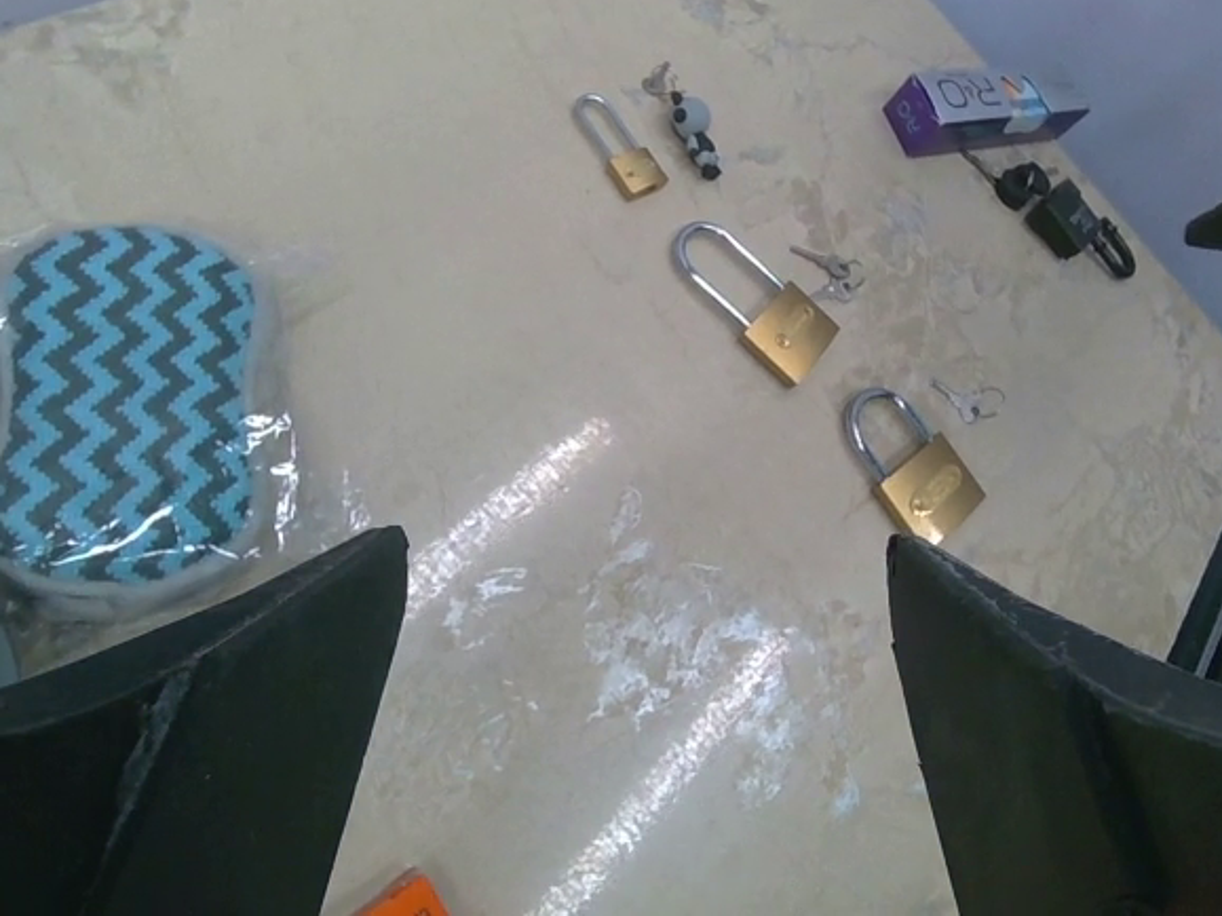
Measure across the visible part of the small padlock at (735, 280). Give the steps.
Actual size ≈ 11.7 cm
Endpoints: (683, 228), (816, 361)
Size in the image = √((816 - 683)² + (361 - 228)²) = 188 px
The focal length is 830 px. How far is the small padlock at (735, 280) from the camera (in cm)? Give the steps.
Depth = focal length × actual size / size in the image = 830 × 11.7 / 188 = 51.7 cm
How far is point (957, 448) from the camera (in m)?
0.54
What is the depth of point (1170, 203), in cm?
73.8
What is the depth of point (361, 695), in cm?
12.7
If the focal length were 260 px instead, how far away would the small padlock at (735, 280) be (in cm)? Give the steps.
Depth = focal length × actual size / size in the image = 260 × 11.7 / 188 = 16.2 cm
